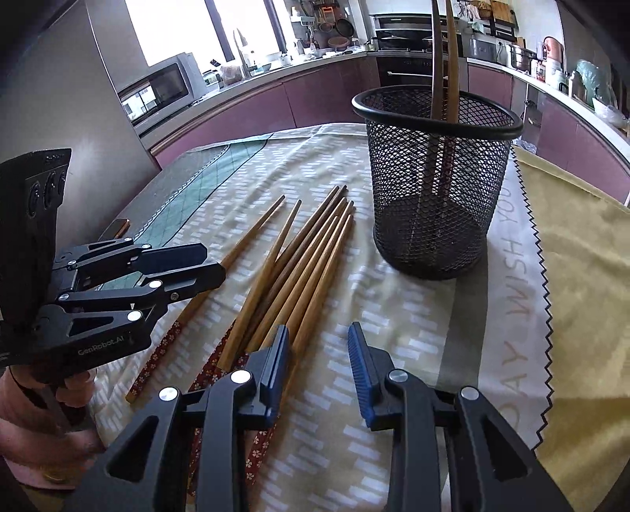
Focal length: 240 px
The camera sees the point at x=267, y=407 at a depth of 7.0 cm.
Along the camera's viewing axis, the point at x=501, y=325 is 10.9 cm out.
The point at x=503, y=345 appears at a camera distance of 10.2 cm.
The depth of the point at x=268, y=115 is 90.1 cm.
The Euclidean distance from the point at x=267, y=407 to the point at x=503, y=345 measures 12.5 cm.
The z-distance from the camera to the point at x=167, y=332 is 15.3 cm.
